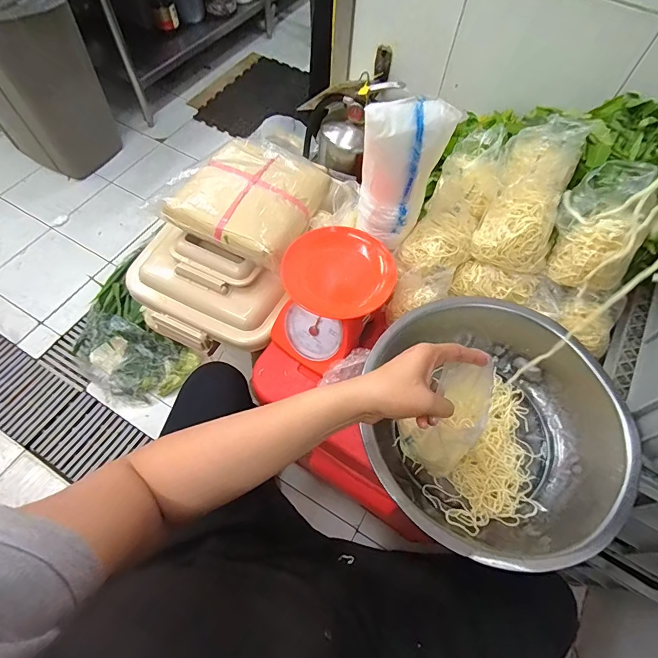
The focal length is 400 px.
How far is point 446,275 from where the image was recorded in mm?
617

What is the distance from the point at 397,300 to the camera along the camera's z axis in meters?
0.650

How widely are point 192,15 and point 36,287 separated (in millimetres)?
1500

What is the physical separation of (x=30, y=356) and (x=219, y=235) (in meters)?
1.085

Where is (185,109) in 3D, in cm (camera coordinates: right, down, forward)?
(-71.5, -109.1, 196.8)

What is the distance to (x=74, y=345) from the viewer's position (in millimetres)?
1327

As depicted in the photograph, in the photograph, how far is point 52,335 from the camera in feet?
4.385

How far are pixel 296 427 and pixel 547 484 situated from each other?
0.428 m

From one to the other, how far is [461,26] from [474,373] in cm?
67.5

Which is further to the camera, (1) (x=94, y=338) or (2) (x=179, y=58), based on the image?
(2) (x=179, y=58)

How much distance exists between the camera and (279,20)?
2335mm

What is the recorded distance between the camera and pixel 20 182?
1.718 metres

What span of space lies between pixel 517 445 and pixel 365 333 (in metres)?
0.297

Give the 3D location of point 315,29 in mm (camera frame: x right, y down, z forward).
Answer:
(-55, -1209, 1595)

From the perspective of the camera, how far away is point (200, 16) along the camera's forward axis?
1946 mm

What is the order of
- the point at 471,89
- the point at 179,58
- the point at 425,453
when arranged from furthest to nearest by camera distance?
the point at 179,58 → the point at 471,89 → the point at 425,453

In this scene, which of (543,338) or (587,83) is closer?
(543,338)

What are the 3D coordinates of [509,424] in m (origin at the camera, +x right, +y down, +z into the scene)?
(0.290, 0.153, 0.634)

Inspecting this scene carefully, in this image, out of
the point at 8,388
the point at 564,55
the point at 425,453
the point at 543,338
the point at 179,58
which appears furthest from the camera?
the point at 179,58

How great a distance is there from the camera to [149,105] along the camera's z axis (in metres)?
1.867

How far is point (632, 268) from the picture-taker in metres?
0.648

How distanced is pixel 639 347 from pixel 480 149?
0.415 m
